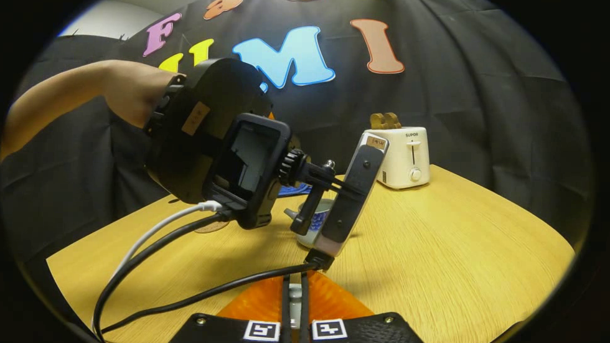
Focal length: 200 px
How far off is the spot at [355, 71] from whoever took this picture, in mm? It's 620 millimeters away.
In three-dimensional space, how far apart are the spot at [261, 35] and the spot at [355, 71], in mm? About 406 millimeters, straight-line.
Given 82 millimeters, is the spot at [151, 290] nearer the camera than that? nope
Could you check which is nearer to the camera, the spot at [432, 210] or the spot at [448, 180]? The spot at [432, 210] sits closer.
How far into the scene is the spot at [284, 101], counting from the camera, in mm? 658 millimeters, roughly.
Is the spot at [244, 313] out past 140 millimeters from the camera? nope
